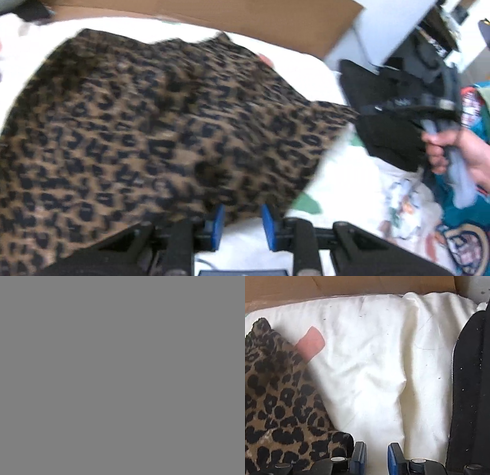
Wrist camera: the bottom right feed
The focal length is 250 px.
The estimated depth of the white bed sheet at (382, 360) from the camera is 273 mm.
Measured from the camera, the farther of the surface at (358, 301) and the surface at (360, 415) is the surface at (358, 301).
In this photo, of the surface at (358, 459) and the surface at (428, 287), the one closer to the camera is the surface at (358, 459).
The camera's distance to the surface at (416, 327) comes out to 283 mm.
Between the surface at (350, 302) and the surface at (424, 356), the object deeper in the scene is the surface at (350, 302).
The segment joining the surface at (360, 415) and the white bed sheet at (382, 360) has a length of 64 mm.
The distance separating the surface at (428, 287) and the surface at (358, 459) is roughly 277 mm.
